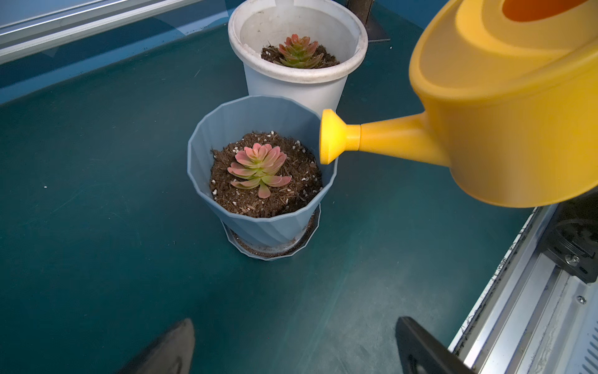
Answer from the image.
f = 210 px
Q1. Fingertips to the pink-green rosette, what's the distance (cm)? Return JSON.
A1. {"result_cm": 28.8}

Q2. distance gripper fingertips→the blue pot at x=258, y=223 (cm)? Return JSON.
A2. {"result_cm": 8.4}

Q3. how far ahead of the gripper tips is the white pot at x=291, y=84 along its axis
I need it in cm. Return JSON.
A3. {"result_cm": 19.1}

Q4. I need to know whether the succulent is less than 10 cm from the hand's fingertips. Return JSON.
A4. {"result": false}

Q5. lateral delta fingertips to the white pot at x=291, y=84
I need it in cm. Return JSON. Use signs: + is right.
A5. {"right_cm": -0.5}

